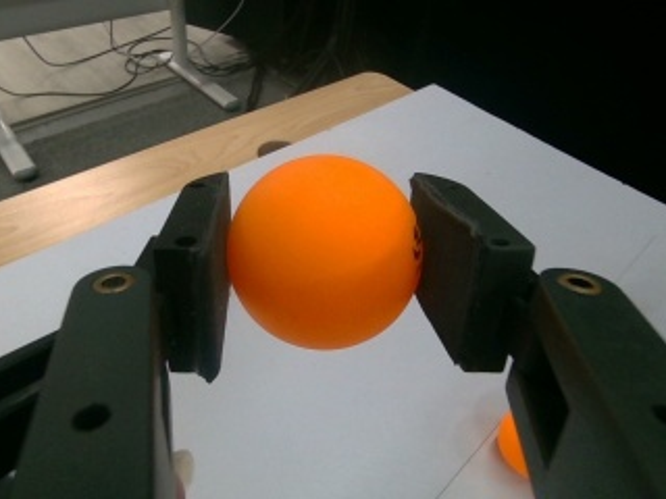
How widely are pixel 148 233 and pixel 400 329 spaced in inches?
8.25

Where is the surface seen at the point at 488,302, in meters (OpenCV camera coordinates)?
(0.028, 0.010, 0.086)

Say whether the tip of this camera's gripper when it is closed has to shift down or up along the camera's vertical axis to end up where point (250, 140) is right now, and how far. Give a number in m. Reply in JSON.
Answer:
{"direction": "up", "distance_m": 0.119}

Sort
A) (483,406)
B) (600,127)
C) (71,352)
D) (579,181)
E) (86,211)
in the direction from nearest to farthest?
(71,352) < (483,406) < (86,211) < (579,181) < (600,127)

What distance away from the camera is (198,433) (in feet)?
0.824

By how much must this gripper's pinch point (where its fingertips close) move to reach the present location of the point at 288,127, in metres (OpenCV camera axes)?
(-0.048, -0.140, 0.425)

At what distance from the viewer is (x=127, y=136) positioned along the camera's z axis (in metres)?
1.586

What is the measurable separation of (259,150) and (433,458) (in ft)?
1.148

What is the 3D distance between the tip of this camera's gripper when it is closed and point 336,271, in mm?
19

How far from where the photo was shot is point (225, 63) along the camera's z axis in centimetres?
206.0

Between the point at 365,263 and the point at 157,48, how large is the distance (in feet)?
7.750

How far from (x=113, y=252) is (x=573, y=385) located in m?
0.336

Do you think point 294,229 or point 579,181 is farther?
point 579,181

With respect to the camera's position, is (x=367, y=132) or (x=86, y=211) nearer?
(x=86, y=211)

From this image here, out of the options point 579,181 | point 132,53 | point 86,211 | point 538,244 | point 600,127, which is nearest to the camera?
point 86,211

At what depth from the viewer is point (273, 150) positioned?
19.48 inches

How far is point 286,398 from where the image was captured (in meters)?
0.276

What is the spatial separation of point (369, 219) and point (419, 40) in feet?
4.856

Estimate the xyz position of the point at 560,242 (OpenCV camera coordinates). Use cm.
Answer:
(20.3, -0.6, 42.3)

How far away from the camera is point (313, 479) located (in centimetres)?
24.6

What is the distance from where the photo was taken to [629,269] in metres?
0.412

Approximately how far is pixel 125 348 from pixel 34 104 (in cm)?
201.6

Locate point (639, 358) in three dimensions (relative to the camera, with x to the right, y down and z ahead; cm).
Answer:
(4.1, 1.5, 6.5)

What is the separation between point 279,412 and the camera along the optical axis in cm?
26.8

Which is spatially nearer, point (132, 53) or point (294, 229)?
point (294, 229)

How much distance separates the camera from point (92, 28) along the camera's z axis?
7.087ft

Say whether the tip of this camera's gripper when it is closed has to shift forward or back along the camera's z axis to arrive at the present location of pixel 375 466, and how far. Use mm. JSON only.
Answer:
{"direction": "forward", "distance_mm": 149}
